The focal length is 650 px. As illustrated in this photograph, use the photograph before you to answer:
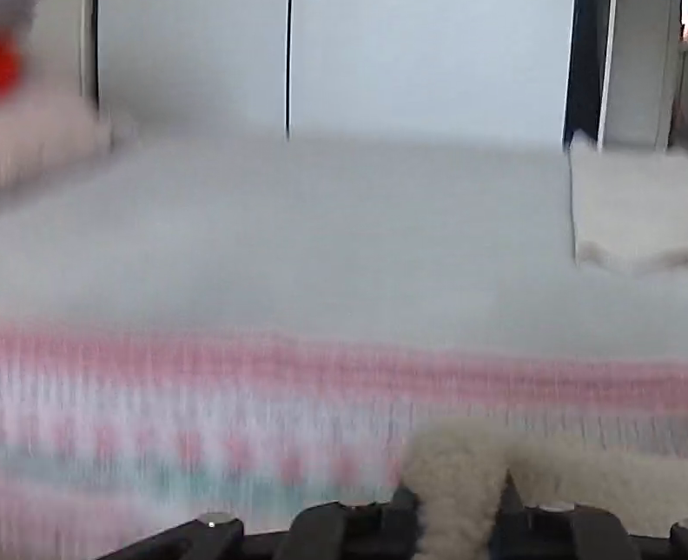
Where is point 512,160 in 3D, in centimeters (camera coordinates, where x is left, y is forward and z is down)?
(-26.4, 100.1, -19.4)

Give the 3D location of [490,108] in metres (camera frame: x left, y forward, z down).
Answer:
(-0.411, 1.801, -0.502)

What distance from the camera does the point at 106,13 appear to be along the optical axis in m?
1.927

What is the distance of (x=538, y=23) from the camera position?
1.688m

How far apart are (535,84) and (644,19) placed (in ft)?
6.080

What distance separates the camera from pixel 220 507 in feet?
0.907

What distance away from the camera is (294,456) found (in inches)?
12.29

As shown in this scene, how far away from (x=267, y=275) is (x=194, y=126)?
1586 mm

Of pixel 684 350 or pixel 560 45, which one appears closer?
pixel 684 350

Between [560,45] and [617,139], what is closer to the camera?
[560,45]

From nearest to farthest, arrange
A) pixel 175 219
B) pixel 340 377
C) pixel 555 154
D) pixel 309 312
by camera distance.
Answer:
pixel 340 377 < pixel 309 312 < pixel 175 219 < pixel 555 154

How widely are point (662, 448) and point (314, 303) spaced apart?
274 millimetres

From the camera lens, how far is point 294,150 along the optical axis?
1.058 metres

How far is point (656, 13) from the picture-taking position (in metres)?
3.006

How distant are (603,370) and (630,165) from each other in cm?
70.2

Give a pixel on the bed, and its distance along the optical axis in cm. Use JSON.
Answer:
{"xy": [340, 239], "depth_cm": 63.3}

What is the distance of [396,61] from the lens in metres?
1.806

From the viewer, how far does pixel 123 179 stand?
3.012ft
